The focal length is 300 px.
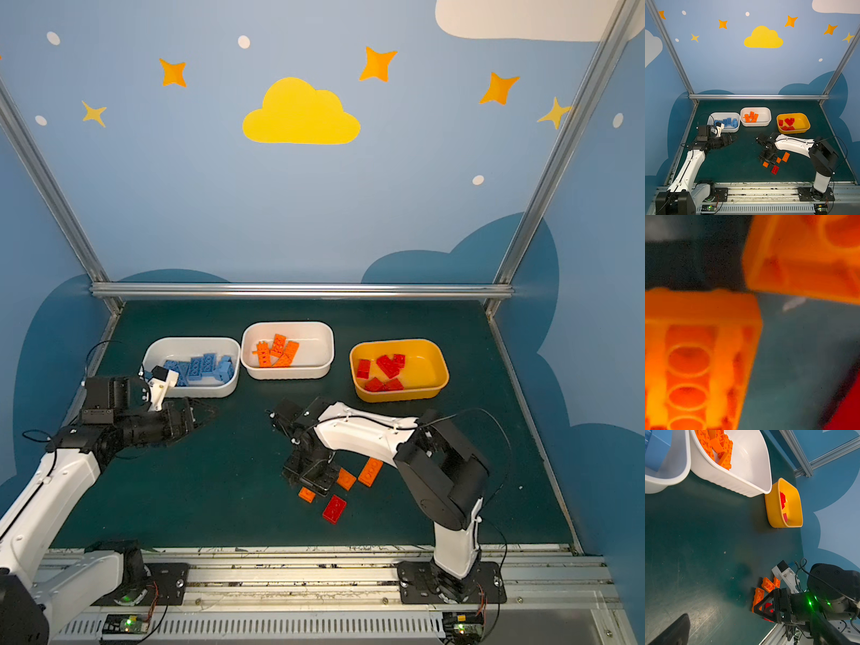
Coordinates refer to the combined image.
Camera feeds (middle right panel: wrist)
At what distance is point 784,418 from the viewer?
0.13 meters

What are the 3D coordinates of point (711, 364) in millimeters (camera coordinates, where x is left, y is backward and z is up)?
(11, -77, -10)

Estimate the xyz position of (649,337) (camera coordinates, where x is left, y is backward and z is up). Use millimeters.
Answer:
(25, -69, -3)

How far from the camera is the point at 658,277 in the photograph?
0.07m

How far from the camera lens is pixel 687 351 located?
7.7 cm

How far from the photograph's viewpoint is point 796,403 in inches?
4.80

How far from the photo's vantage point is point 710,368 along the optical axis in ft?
0.26

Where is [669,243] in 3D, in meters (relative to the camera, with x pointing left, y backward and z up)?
(0.020, -0.069, 0.018)

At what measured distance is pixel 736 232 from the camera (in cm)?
7.1

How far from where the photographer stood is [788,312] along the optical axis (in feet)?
0.30

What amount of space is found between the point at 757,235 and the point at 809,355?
2.11 inches

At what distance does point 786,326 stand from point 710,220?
1.57 inches

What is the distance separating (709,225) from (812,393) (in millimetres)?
74

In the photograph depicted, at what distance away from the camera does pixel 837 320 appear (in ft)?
0.32

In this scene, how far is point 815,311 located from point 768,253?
0.110 feet

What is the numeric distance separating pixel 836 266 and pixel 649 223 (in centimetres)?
4.2

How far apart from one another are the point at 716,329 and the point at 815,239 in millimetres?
28

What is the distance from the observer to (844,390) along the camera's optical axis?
11.9 centimetres
